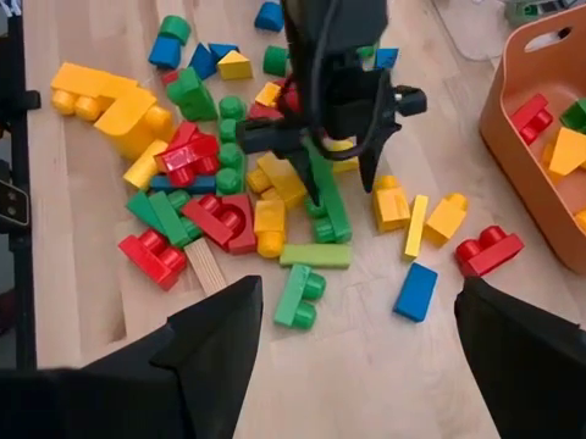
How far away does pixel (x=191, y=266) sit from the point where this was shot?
447 millimeters
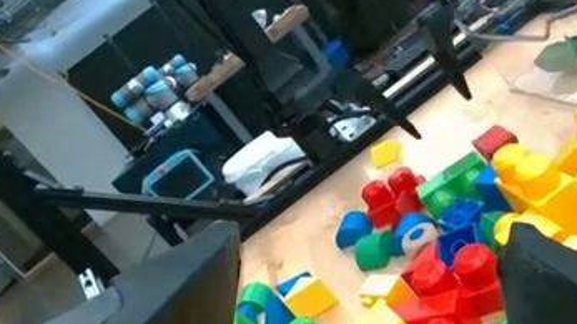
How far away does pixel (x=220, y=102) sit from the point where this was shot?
3116 millimeters
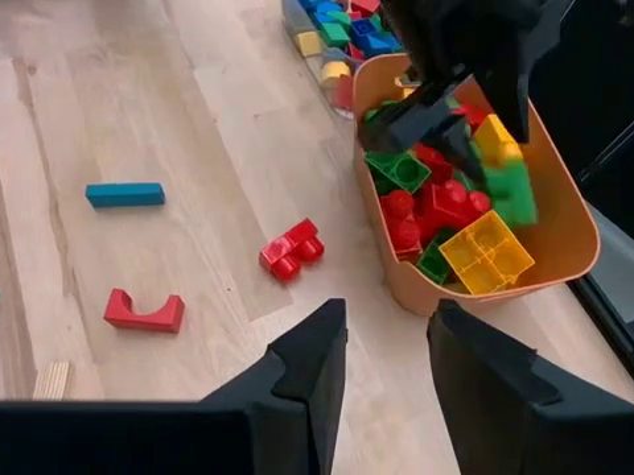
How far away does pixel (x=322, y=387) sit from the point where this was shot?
67 millimeters
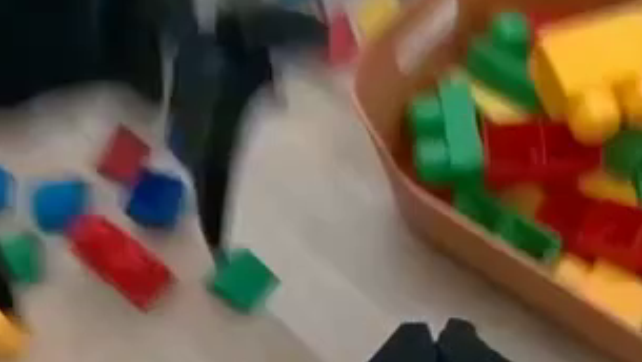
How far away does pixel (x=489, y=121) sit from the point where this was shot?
402 millimeters
